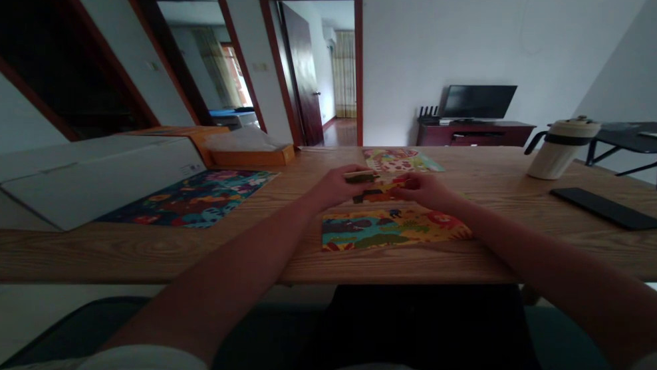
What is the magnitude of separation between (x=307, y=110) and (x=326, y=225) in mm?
3137

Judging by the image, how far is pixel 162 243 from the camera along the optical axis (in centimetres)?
38.5

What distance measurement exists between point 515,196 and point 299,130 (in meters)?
2.91

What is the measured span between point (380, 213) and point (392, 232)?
0.07 m

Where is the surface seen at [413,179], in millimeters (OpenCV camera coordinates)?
(159, -14, 375)

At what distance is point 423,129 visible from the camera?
8.441 feet

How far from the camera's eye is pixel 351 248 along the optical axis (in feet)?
1.06

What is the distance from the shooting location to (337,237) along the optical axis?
1.156 feet

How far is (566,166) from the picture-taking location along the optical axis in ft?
1.48

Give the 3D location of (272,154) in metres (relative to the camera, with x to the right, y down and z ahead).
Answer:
(-0.168, -0.124, 0.708)

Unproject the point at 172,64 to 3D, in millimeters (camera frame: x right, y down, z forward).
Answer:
(-1484, -1539, 2439)

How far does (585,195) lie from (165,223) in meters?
0.89

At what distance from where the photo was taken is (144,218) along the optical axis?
1.509 ft

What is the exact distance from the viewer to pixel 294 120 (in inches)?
113.43

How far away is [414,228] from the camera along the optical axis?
13.78 inches

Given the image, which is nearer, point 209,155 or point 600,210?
point 600,210

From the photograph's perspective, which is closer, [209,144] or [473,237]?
[473,237]

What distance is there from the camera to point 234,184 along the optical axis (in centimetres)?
59.5

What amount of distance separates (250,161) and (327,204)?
47.8 cm

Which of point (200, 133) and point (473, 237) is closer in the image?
point (473, 237)

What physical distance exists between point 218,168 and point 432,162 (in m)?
0.69
